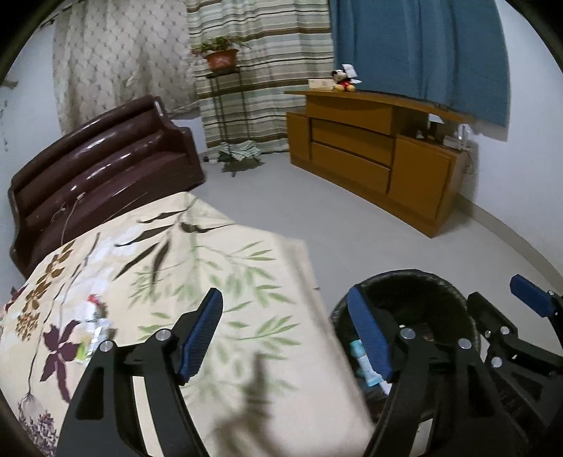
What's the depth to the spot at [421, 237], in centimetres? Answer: 104.9
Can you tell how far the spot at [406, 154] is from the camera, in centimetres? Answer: 92.9
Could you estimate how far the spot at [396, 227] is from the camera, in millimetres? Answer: 1133
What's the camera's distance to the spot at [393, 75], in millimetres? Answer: 1088
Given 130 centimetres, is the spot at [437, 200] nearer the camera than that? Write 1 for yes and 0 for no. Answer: 1
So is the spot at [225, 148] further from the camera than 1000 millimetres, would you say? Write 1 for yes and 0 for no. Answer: 1
